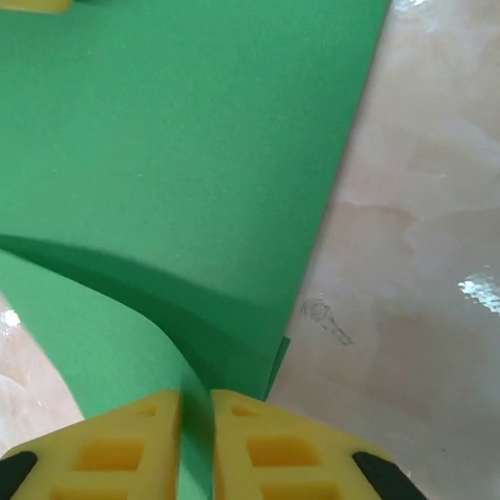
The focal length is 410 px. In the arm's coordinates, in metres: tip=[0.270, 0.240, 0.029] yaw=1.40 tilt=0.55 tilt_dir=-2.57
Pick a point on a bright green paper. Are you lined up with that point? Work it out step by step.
Bright green paper: at (159, 138)
Where the gripper would land: (206, 399)
Offset right in the image: about -0.016 m
Offset up in the image: about 0.065 m
Image right, in the arm's axes = (cos(yaw), sin(yaw)) = (cos(1.40), sin(1.40)) = (0.170, 0.985)
Image up, in the arm's axes = (-sin(yaw), cos(yaw)) = (-0.985, 0.170)
Move = offset right * image right + offset up * image up = -0.016 * (0.170, 0.985) + 0.065 * (-0.985, 0.170) = (-0.067, -0.005) m
New position = tip + move = (0.270, 0.240) + (-0.067, -0.005) = (0.203, 0.235) m
Length of the move = sqrt((-0.067)^2 + (-0.005)^2) = 0.067 m
Lined up (within 0.02 m)? 0.067 >= 0.02, so no
